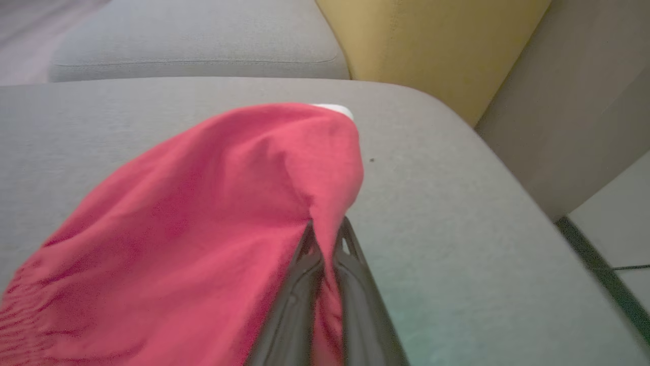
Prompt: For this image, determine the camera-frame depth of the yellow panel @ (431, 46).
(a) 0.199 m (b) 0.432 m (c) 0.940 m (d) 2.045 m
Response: b

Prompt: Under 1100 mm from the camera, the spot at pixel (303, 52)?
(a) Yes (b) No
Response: a

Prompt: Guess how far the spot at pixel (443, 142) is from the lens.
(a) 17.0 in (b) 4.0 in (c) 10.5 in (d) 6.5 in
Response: c

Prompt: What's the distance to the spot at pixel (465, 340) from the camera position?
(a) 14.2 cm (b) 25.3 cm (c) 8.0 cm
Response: a

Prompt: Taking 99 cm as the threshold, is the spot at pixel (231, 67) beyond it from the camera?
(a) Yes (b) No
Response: b

